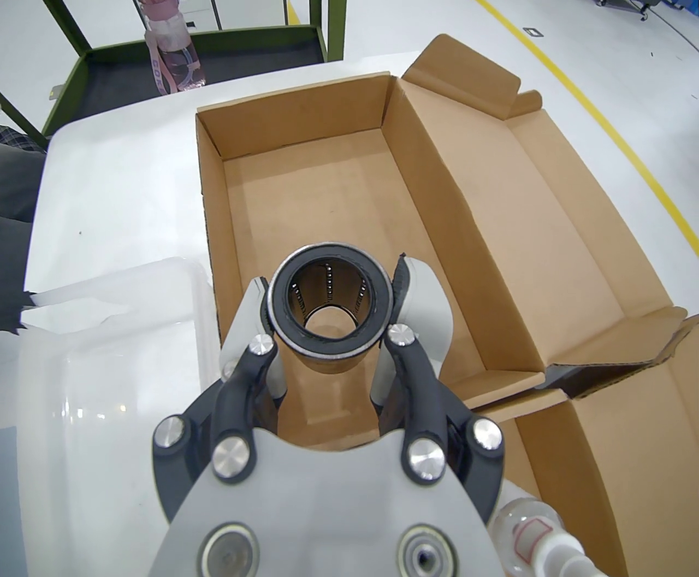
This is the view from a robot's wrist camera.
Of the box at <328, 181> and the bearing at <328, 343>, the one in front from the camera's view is the bearing.
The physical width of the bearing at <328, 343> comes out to 5 cm.
